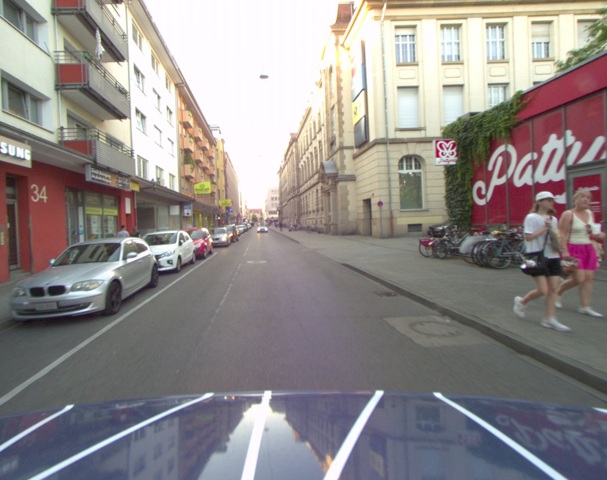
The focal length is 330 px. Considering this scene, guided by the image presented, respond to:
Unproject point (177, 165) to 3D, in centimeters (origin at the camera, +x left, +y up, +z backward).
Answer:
(1195, 699, -2973)

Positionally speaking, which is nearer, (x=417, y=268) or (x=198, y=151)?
(x=417, y=268)

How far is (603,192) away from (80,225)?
1731 cm

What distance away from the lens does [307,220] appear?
178 feet

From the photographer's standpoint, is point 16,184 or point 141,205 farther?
point 141,205

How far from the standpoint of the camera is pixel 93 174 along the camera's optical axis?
37.9 feet

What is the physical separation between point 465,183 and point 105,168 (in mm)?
13956

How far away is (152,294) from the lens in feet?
27.2

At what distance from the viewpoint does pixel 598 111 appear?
8.48 m

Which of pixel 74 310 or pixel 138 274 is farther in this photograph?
pixel 138 274

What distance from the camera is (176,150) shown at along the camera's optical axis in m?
29.6

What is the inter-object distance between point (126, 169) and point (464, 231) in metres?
14.1

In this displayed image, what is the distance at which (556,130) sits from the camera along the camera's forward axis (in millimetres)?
9606

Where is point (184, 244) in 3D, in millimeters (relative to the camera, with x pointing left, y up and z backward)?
(4638, -172, -12312)

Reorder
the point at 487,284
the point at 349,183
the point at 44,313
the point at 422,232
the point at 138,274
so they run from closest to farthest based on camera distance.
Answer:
the point at 44,313
the point at 138,274
the point at 487,284
the point at 422,232
the point at 349,183

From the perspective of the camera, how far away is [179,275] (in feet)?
36.7

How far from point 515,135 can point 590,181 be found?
2.82 metres

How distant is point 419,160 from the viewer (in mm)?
25556

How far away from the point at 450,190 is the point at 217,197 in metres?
48.6

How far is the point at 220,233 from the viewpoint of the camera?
25.6 metres

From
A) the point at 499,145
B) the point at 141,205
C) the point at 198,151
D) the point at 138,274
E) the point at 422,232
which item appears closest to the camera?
the point at 138,274

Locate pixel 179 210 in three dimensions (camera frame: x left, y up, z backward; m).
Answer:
(10.52, 2.44, -26.70)

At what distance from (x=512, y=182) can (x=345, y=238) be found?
16.1m
